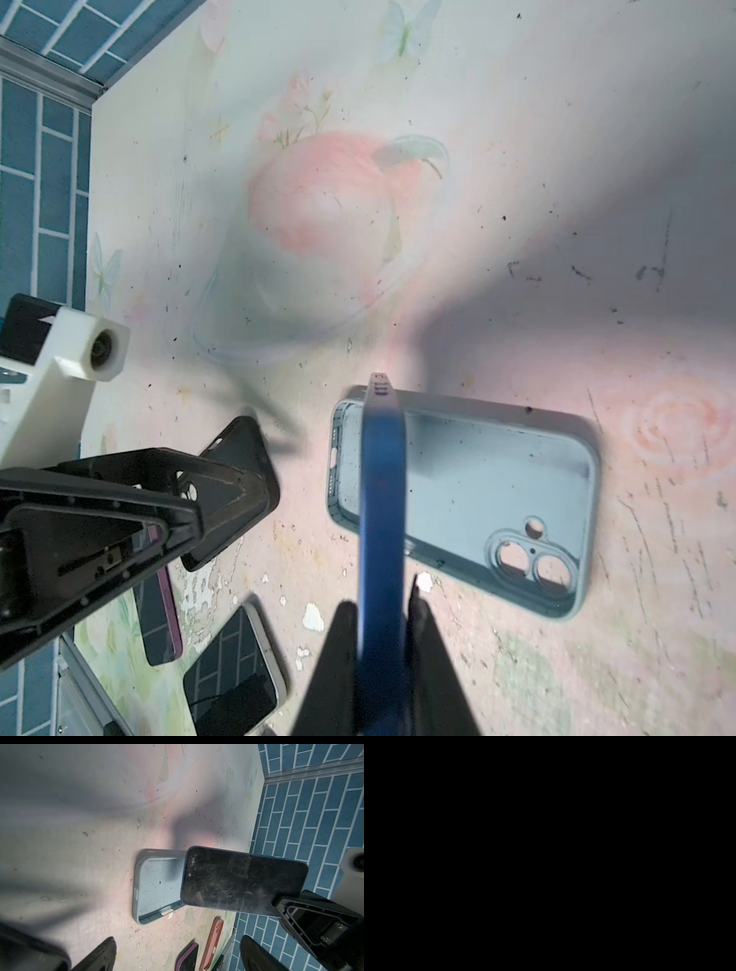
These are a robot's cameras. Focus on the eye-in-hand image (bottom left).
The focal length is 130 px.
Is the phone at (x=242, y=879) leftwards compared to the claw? No
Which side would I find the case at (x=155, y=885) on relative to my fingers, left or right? left
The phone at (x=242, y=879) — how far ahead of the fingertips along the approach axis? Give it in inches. 2.2
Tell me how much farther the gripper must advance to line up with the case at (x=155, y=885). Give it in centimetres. 7.3
